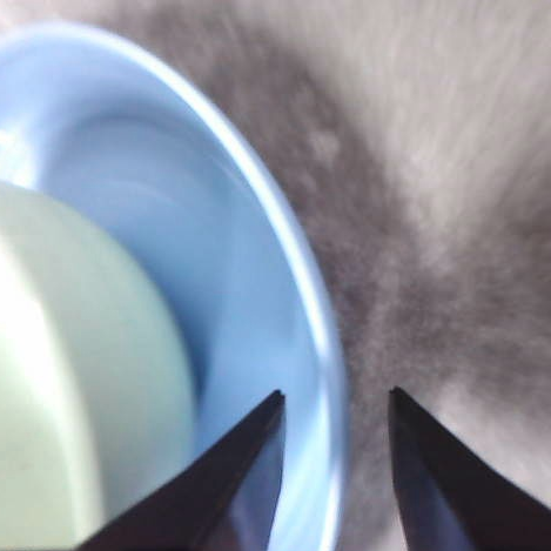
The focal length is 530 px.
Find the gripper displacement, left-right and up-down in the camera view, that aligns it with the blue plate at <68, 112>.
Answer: 8.7 cm left; 6.1 cm up
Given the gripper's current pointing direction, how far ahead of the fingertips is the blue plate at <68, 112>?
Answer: 7.7 cm
